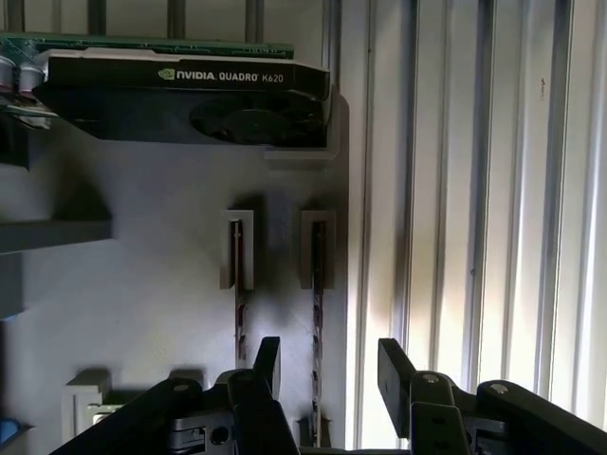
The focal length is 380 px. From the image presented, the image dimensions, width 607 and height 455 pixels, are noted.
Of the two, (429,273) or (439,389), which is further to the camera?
(429,273)

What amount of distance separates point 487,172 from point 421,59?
0.220 feet

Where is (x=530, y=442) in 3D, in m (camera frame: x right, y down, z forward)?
(0.055, 0.052, 0.091)

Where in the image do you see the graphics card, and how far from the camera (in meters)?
(191, 100), 0.117 meters

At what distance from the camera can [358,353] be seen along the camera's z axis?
0.643 ft

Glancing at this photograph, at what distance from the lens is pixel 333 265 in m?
0.17

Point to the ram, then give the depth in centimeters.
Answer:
(319, 302), 17.3 centimeters

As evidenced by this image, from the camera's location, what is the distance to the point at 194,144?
18.2 centimetres

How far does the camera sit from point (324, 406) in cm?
19.4

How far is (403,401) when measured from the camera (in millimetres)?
107

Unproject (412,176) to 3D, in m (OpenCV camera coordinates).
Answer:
(0.055, -0.028, 0.191)

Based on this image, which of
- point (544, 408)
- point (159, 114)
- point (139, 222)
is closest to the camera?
point (544, 408)

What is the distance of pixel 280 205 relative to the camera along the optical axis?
0.19 m

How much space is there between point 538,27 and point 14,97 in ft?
0.77

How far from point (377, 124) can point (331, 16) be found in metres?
0.06

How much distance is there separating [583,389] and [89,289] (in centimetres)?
26.7

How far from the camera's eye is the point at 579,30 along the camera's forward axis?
7.52 inches

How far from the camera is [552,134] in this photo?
19.3cm

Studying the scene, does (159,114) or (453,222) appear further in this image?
(453,222)
